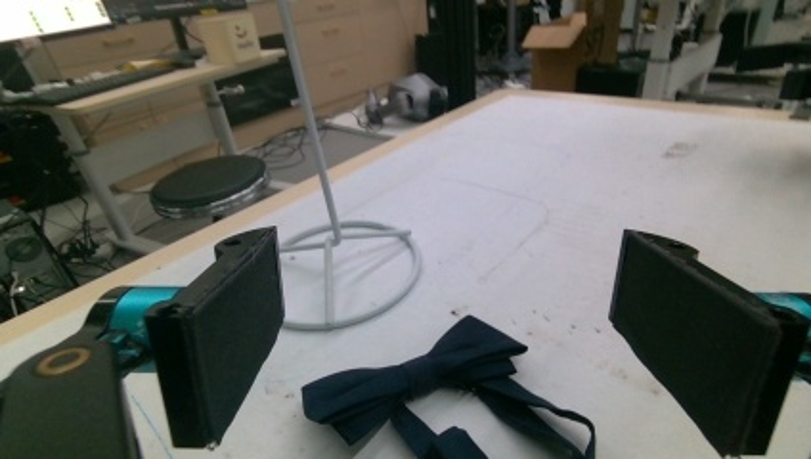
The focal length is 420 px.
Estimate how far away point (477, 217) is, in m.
0.382
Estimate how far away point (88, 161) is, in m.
1.457
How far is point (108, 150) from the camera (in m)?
1.522
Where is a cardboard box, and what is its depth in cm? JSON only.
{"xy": [228, 37], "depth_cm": 138.5}
